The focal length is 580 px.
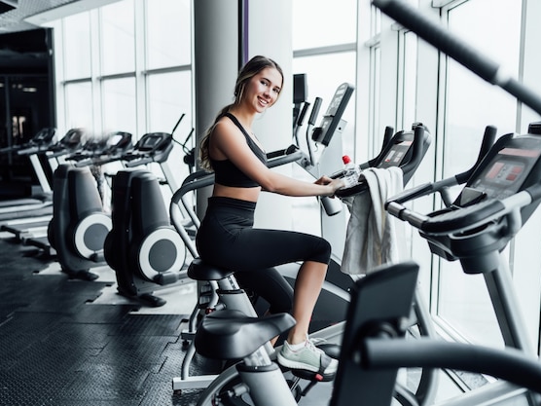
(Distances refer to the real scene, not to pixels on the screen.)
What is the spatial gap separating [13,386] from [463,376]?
2.21 meters

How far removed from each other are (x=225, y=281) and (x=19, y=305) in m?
2.79

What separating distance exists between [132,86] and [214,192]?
21.0 feet

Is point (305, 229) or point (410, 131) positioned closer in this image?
point (410, 131)

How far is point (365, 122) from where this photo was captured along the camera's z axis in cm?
483

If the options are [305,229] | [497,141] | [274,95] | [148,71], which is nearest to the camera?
[497,141]

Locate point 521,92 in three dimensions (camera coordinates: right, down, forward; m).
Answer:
(0.31, -0.14, 0.72)

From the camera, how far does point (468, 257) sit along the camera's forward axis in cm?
130

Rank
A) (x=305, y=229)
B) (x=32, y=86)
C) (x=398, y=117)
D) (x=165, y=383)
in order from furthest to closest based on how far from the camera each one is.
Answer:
(x=32, y=86) > (x=305, y=229) > (x=398, y=117) > (x=165, y=383)

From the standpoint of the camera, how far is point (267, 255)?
215 cm

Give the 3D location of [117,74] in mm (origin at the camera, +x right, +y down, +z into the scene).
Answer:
(-2245, -1882, 8590)

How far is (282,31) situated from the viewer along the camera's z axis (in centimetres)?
334

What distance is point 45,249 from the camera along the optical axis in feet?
19.6

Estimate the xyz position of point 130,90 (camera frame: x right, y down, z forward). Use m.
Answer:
(-2.00, -1.61, 8.38)

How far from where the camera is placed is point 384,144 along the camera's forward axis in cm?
229

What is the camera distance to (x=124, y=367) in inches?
123

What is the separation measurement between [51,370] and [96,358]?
0.25m

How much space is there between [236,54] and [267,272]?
1.48 m

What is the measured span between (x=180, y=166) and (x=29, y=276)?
2.67 meters

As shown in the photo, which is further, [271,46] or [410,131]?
[271,46]

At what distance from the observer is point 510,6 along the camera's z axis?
2.53m

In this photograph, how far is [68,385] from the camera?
2.91 m
